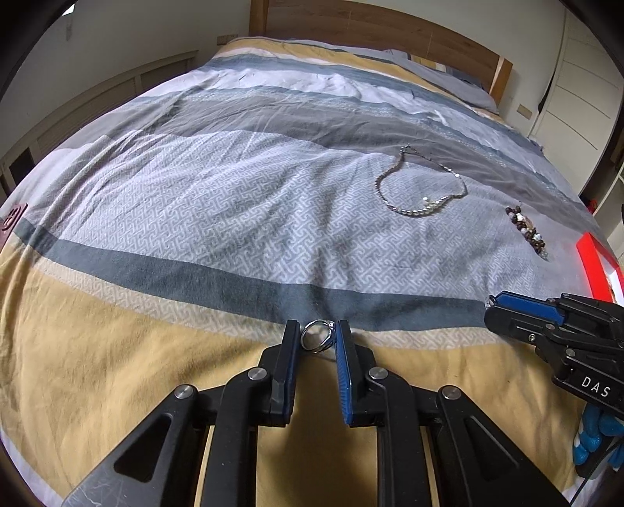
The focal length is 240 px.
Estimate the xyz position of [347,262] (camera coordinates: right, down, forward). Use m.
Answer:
(0.019, -0.002, 0.147)

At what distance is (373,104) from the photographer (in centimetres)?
38.9

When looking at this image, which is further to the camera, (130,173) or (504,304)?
(130,173)

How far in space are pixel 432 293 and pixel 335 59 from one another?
4.048ft

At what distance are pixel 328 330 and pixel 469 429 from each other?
8.1cm

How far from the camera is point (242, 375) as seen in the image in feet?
0.254

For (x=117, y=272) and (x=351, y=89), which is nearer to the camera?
(x=117, y=272)

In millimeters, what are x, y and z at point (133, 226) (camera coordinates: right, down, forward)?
(-135, -29, 138)

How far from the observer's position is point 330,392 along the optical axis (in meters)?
0.101

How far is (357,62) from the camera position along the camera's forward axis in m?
0.852

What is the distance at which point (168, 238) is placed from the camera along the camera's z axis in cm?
13.7

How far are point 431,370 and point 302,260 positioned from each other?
0.098 m

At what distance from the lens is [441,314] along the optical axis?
0.440ft

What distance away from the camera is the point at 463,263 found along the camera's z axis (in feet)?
0.528

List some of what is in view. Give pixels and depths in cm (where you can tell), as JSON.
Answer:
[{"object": "wooden headboard", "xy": [351, 27]}, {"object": "setting", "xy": [318, 336], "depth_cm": 11.6}, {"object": "red box", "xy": [592, 268]}, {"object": "bed", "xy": [155, 390], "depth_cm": 8.6}]

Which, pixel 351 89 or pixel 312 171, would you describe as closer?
pixel 312 171

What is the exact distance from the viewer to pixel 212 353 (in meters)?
0.103

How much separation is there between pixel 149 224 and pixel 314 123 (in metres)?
0.235
